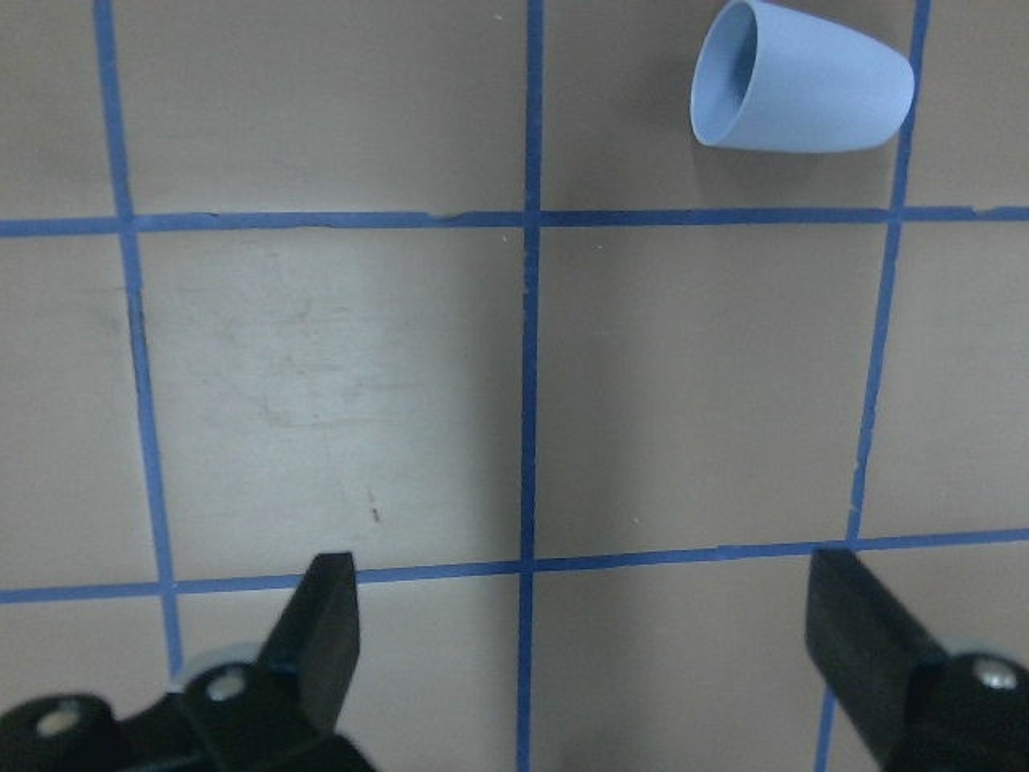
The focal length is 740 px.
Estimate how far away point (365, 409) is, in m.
0.447
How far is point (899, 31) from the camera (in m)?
0.476
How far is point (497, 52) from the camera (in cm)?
42.3
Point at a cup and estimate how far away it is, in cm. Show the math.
Position in the image: (788, 81)
Opposite edges: (696, 70), (914, 87)
Span in pixels = √((914 - 696)² + (87 - 70)²) = 219 px
True span ≈ 12.5 cm
Depth = focal length × true span / span in pixels = 740 × 12.5 / 219 = 42.2 cm
